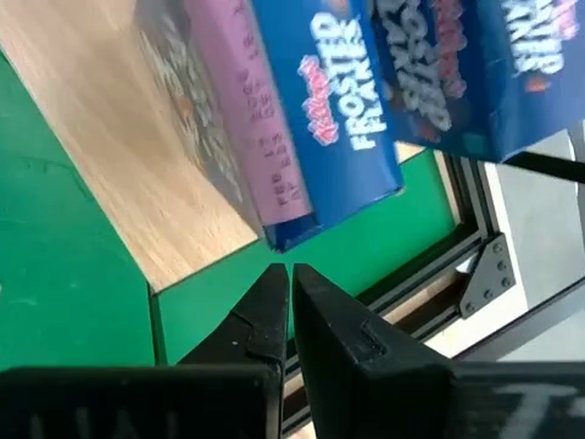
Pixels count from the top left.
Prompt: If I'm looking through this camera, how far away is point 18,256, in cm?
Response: ~22.5 cm

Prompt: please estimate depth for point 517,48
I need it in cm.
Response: ~10.8 cm

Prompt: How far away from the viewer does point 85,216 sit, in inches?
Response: ~9.2 in

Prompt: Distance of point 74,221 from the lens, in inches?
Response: ~9.1 in

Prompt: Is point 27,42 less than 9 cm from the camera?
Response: no

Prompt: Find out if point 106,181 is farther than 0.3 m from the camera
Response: no

